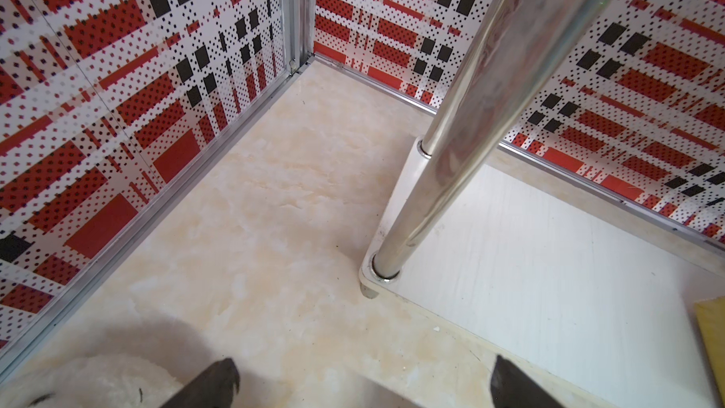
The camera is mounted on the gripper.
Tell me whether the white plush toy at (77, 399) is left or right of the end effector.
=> left
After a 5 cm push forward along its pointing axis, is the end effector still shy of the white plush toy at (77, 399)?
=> no
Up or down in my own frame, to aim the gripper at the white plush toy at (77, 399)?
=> down
